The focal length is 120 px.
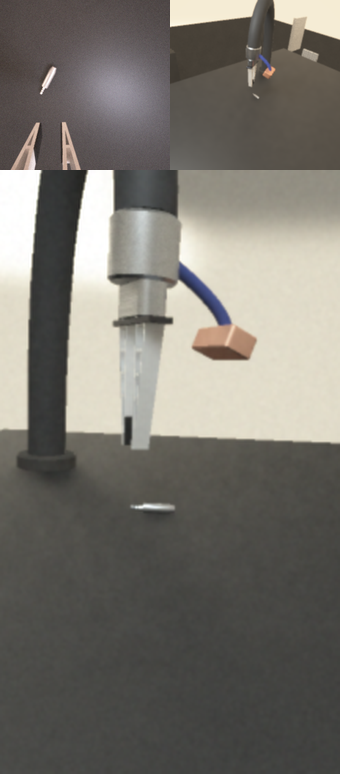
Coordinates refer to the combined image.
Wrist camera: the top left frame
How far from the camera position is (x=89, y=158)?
0.791ft

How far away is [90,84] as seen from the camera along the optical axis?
7.17 inches

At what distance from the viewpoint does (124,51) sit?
17.3cm

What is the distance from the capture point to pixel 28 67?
0.506 ft

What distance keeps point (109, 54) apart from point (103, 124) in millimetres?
121

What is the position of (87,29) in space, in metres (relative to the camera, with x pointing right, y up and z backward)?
(0.001, 0.071, -0.153)

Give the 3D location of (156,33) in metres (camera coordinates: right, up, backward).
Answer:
(0.090, 0.067, -0.173)

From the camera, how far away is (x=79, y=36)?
0.15 metres

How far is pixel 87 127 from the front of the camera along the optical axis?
0.693 feet

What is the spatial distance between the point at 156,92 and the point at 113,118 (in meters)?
0.08

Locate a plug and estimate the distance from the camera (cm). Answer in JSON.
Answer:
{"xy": [48, 78], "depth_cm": 15.6}

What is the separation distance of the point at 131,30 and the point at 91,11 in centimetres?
5.7

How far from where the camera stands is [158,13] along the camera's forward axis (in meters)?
0.16

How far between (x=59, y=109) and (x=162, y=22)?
0.18 metres

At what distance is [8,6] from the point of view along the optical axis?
124mm
